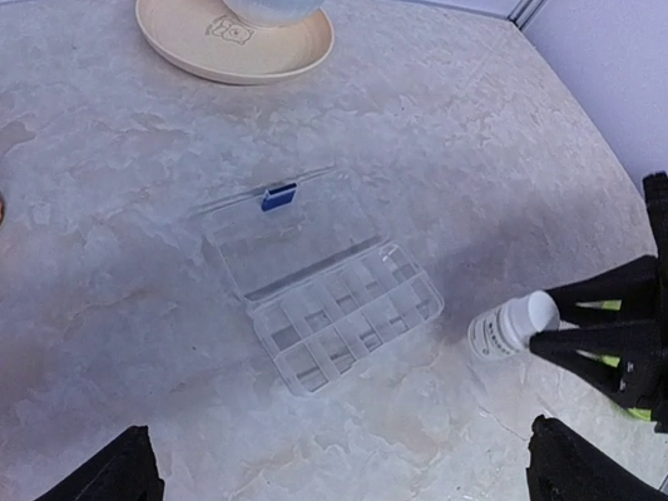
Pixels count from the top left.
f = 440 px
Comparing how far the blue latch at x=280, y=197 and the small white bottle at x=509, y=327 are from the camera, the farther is the blue latch.
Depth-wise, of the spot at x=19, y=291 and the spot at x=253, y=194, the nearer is the spot at x=19, y=291.
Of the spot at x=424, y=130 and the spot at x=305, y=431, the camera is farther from the spot at x=424, y=130.
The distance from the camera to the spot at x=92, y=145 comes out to 11.4 in.
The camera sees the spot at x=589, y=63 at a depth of 26.2 in.
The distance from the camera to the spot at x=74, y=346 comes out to 9.0 in.
